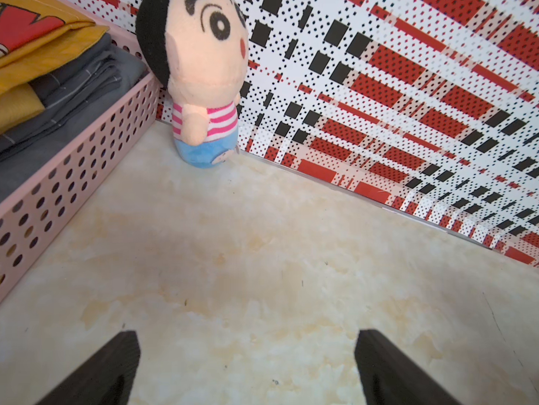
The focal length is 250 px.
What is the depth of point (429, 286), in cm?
35.6
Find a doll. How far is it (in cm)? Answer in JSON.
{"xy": [189, 26], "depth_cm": 20.1}
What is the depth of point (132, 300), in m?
0.21
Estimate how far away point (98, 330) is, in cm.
18.8
